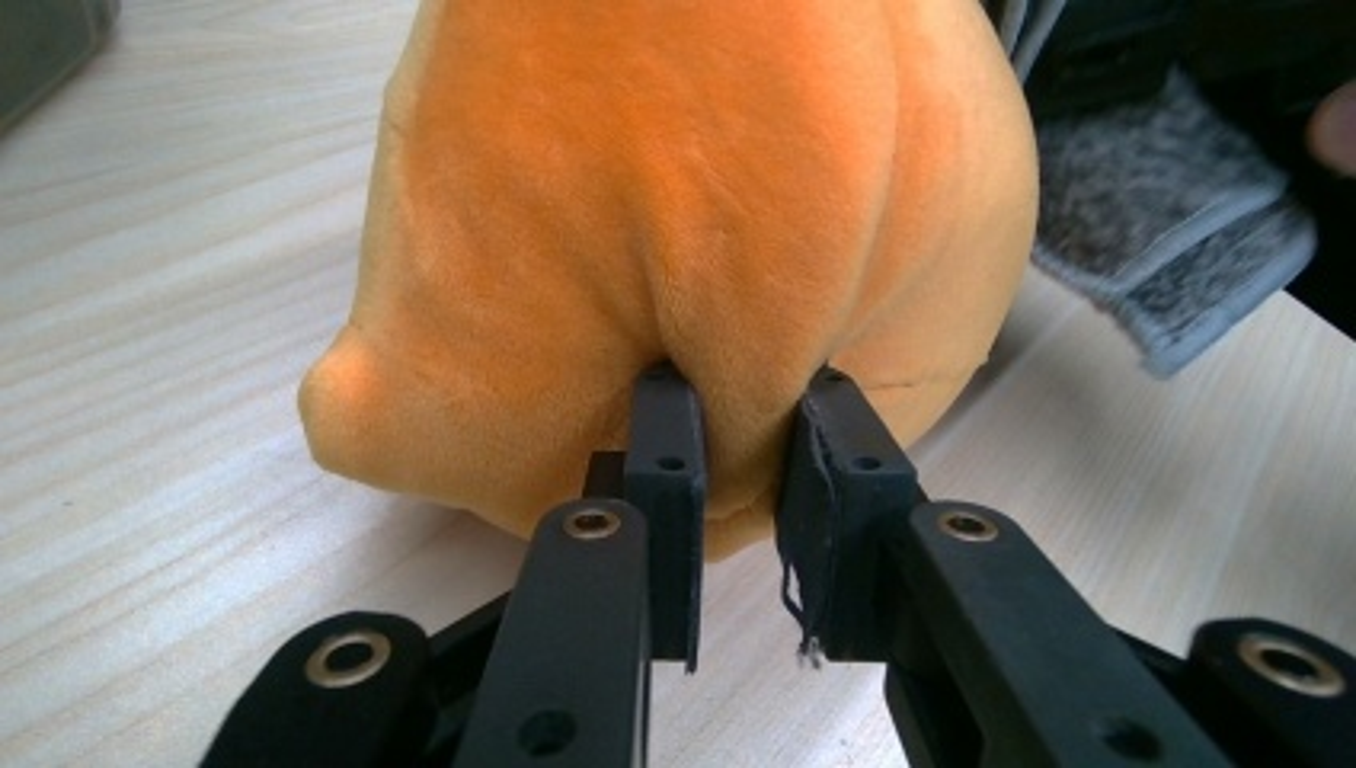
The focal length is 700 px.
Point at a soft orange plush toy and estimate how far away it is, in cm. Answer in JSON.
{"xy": [698, 184], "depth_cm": 8.3}
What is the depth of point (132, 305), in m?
0.15
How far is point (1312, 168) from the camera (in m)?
0.13
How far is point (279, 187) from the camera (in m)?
0.19
